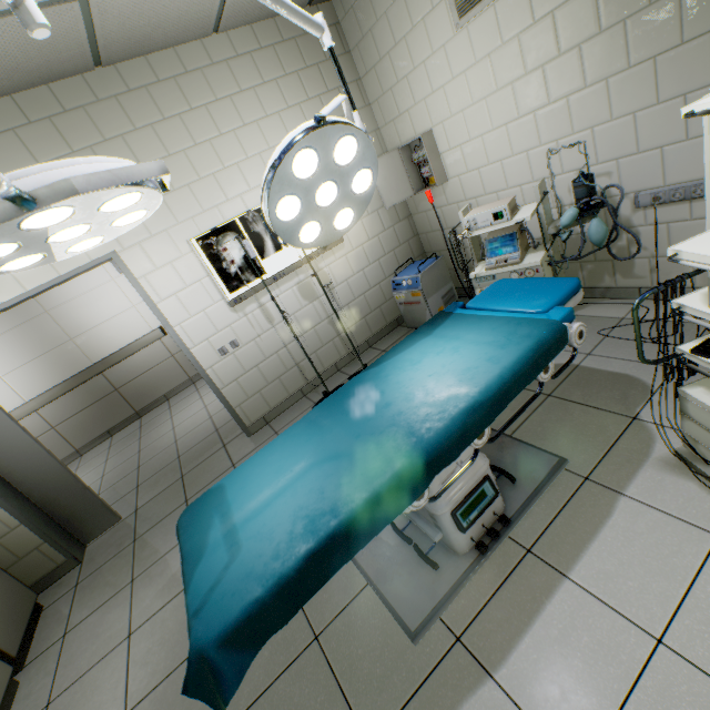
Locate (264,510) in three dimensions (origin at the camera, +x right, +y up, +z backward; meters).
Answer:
(-0.34, -0.59, -1.34)

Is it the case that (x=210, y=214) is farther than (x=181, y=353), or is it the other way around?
(x=181, y=353)

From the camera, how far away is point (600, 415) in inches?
83.1

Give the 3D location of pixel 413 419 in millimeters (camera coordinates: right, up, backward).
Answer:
(230, -257, -1404)

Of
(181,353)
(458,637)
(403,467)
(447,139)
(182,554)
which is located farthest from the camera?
(181,353)

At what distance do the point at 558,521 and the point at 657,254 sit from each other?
2.17 meters

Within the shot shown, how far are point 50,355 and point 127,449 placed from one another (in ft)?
6.32

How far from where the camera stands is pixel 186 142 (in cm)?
310

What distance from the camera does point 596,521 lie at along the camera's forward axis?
1644 millimetres

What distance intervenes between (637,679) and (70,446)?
7.12m

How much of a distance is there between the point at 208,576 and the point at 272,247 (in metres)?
2.96

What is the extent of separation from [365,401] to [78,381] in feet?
19.2

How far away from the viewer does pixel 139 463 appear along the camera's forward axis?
4.51 meters

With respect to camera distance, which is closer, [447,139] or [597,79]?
[597,79]

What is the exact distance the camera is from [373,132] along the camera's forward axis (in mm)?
3955

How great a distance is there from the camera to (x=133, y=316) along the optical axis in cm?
583

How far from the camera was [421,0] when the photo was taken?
2.86 m

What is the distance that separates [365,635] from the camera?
1.67 metres

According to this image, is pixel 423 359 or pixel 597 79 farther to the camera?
pixel 597 79

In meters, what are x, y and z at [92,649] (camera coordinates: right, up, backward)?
(-1.71, -1.92, -2.31)

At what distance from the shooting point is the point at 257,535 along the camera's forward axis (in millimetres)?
1242

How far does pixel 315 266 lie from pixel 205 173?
52.0 inches

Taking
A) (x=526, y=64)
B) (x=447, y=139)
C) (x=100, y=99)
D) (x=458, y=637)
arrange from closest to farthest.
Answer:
(x=458, y=637) → (x=526, y=64) → (x=100, y=99) → (x=447, y=139)
